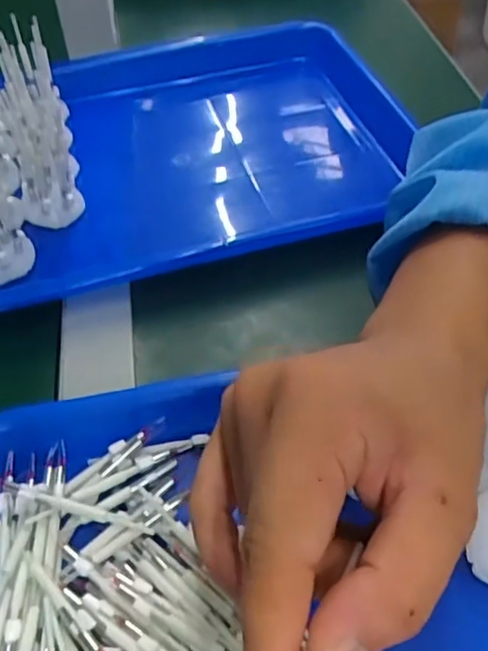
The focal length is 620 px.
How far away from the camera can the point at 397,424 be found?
0.18 m

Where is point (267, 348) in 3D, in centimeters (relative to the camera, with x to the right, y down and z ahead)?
(1.3, 1.3, 35.2)

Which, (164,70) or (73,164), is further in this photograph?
(164,70)

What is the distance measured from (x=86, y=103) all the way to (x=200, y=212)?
15.3 centimetres

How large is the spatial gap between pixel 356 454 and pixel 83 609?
13.6 centimetres

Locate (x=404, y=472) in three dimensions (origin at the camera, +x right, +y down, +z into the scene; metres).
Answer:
(0.049, 0.044, 0.187)

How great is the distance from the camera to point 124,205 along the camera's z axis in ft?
1.41

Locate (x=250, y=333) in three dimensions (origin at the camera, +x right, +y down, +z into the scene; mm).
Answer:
(4, 5, 360)

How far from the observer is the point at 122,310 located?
14.51 inches

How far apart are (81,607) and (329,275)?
233 millimetres

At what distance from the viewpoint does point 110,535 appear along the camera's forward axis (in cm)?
26.6

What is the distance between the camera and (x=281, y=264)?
0.39 m

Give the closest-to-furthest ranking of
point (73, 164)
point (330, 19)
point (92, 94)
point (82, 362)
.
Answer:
point (82, 362) → point (73, 164) → point (92, 94) → point (330, 19)

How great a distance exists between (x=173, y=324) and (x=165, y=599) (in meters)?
0.15

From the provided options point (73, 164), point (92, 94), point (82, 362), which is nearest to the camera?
point (82, 362)

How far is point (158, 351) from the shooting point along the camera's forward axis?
1.138ft

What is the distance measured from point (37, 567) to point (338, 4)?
2.322 ft

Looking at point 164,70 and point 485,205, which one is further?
point 164,70

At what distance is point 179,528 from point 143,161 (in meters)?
0.28

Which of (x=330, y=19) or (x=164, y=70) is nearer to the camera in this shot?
(x=164, y=70)

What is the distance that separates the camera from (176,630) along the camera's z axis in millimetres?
244

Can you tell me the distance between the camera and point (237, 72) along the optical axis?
52.3cm

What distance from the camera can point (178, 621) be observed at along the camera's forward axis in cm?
24.6
